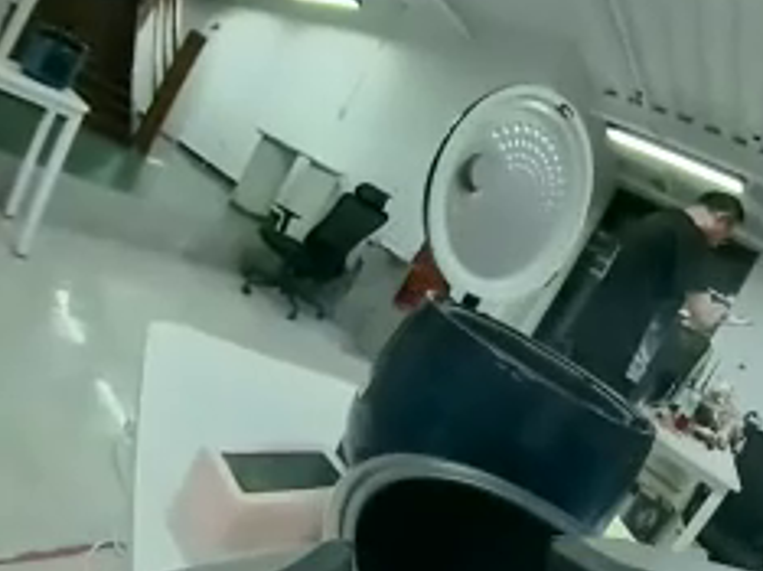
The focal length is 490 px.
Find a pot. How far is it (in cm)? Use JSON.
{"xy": [458, 386], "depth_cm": 38.1}
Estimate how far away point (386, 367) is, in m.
0.436
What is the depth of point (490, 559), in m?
0.295
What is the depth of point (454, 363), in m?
0.388
